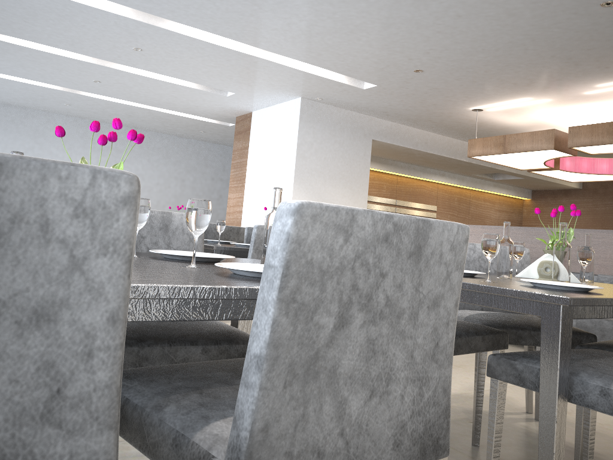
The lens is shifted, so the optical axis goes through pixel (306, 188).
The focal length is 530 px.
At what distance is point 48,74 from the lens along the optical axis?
677 cm

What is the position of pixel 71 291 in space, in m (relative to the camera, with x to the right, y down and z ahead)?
(-0.20, 0.09, 0.45)

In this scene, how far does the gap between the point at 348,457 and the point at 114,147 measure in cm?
991

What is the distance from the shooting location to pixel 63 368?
448mm

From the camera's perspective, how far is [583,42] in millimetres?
4327

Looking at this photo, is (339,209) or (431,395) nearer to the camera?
(339,209)

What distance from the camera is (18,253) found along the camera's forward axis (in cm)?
42

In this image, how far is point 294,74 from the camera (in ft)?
19.2

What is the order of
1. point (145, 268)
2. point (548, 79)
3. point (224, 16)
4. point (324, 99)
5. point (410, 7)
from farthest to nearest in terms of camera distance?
point (324, 99), point (548, 79), point (224, 16), point (410, 7), point (145, 268)

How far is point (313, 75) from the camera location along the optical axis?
583 centimetres

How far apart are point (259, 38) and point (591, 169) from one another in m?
4.93

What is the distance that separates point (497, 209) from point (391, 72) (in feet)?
21.8

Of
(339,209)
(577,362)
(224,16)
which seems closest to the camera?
(339,209)

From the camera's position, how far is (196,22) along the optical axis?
15.2 ft

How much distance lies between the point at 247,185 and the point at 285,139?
3.56ft

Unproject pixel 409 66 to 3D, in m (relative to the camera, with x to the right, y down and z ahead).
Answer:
(1.03, -1.21, 5.29)

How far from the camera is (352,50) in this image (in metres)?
4.98

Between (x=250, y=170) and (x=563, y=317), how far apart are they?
21.7 ft

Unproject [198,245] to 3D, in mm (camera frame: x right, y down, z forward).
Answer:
(-350, 184, 1713)

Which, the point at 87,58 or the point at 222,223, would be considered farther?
the point at 87,58

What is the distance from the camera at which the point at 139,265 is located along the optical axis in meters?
1.00

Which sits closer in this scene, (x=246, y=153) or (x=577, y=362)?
(x=577, y=362)

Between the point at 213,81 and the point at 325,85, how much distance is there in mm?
1370
